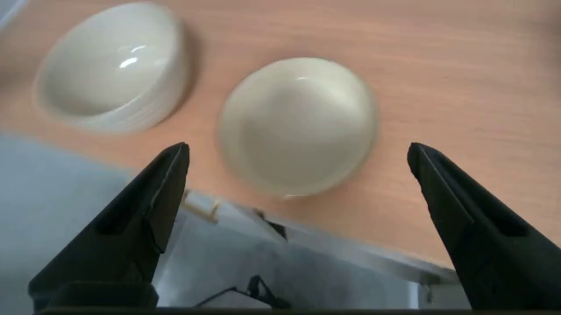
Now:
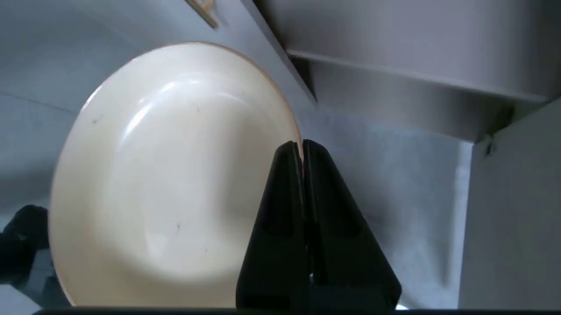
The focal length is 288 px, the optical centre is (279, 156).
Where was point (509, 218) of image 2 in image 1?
out of view
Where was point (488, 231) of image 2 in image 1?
out of view
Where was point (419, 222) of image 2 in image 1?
out of view
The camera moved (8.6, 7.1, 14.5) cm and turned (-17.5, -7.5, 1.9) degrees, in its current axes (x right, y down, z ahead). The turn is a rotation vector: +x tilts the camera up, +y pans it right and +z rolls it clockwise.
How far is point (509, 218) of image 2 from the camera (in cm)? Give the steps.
Same point in image 1: out of view, so can't triangulate
Depth by eye: about 42.9 cm
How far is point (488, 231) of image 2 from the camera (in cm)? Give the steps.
Same point in image 1: out of view, so can't triangulate
Depth by eye: about 50.2 cm
